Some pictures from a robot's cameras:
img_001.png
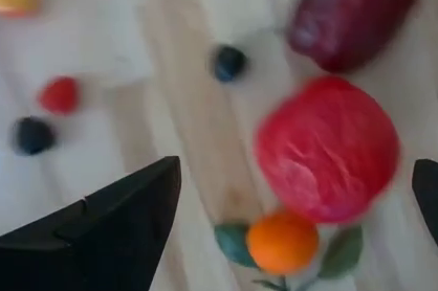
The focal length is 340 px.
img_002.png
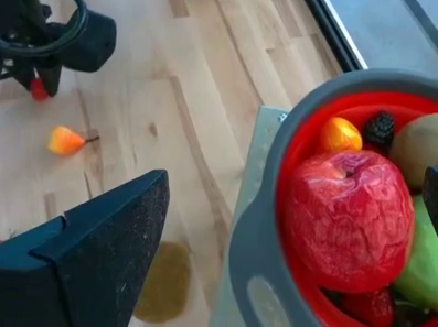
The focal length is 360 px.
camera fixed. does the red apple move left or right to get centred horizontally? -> Left.
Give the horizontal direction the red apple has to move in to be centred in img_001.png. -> Left.
